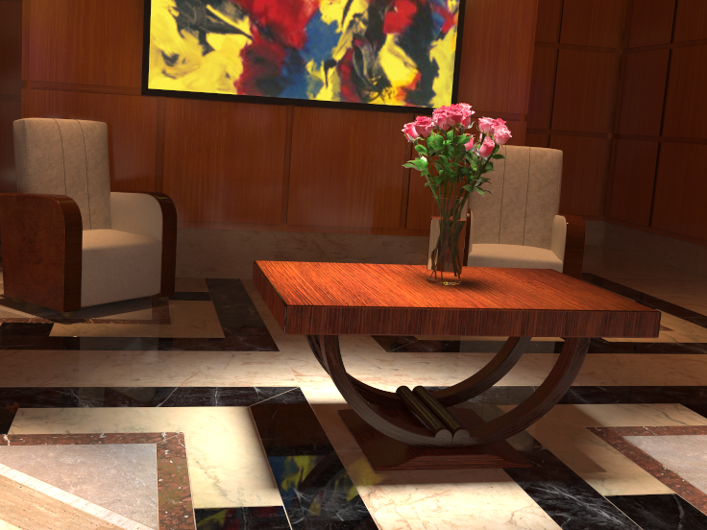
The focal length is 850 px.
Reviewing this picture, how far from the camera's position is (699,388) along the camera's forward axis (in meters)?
3.78

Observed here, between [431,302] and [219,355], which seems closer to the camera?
[431,302]

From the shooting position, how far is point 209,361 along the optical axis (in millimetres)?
3620

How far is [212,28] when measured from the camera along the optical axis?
506 cm

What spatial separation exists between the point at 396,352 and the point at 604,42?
5.28m

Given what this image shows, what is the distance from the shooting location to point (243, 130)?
528 cm

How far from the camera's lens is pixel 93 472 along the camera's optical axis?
244 cm

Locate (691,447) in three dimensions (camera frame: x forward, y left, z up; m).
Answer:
(3.03, -1.17, -0.64)

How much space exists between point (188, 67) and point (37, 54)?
2.89ft

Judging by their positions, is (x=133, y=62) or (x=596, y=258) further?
(x=596, y=258)

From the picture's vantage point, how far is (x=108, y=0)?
4953 mm

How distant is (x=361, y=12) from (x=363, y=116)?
0.64 m

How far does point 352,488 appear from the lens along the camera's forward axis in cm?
248

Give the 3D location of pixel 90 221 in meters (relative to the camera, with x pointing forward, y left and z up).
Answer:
(4.61, 1.44, 0.24)

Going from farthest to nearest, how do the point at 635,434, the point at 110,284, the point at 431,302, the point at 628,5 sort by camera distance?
1. the point at 628,5
2. the point at 110,284
3. the point at 635,434
4. the point at 431,302

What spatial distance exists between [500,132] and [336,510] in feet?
4.05

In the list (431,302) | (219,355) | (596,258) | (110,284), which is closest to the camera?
(431,302)

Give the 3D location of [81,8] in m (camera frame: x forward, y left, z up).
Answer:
(4.93, 1.61, 1.52)

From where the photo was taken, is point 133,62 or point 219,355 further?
point 133,62

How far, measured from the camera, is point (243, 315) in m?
4.49

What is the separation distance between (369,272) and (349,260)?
2660mm

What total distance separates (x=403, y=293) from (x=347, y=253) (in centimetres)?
299

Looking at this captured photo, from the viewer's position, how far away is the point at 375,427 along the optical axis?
2.65m
